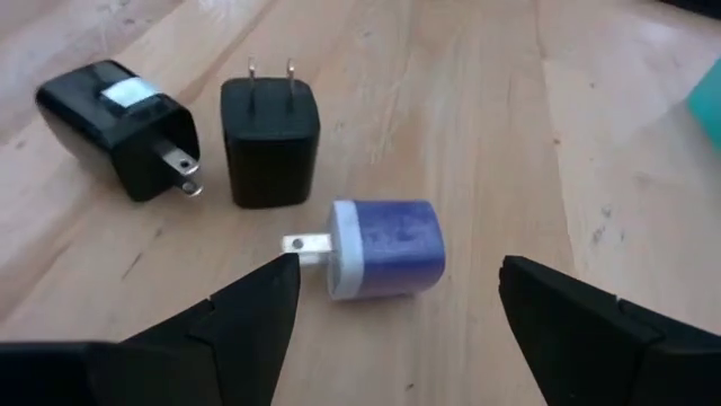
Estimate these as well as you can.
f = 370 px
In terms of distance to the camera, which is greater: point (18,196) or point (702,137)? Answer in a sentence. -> Given point (18,196) and point (702,137), the farther one from the lens is point (702,137).
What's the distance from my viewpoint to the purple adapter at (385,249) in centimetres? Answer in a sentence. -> The purple adapter at (385,249) sits 11.2 cm from the camera.
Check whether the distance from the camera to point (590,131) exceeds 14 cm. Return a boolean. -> True
